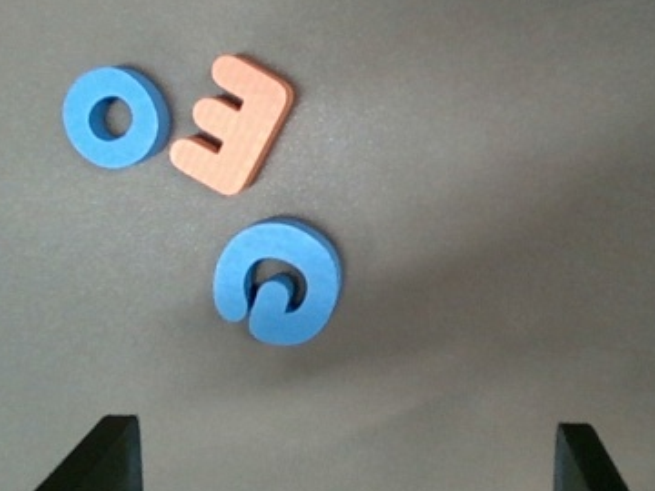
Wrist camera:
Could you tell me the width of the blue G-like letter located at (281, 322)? roughly 0.032 m
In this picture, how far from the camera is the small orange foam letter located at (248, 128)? roughly 0.174 m
